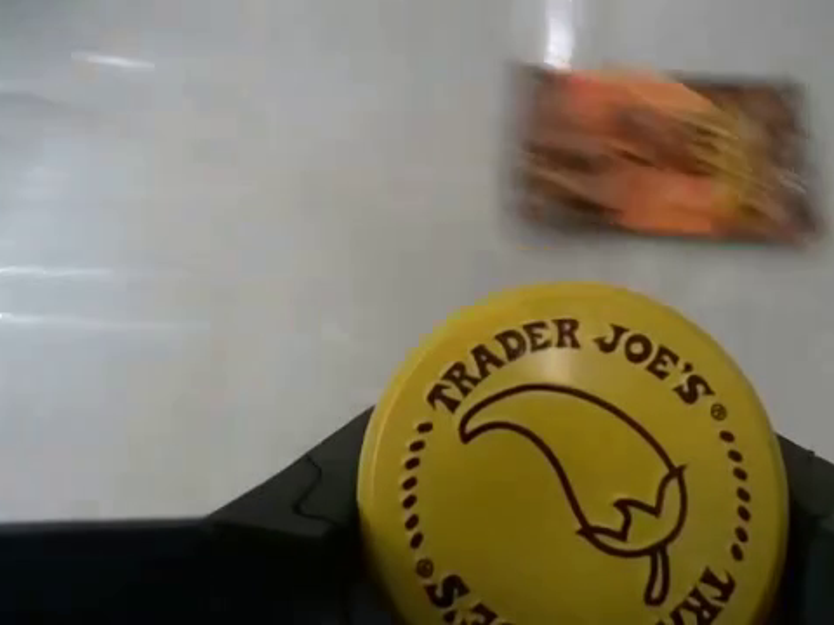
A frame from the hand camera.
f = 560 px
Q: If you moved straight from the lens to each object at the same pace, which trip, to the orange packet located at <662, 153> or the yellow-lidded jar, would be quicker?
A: the yellow-lidded jar
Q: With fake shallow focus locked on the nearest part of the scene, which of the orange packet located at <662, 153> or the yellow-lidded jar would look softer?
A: the orange packet
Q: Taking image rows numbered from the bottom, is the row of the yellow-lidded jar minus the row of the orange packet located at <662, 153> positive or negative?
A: negative
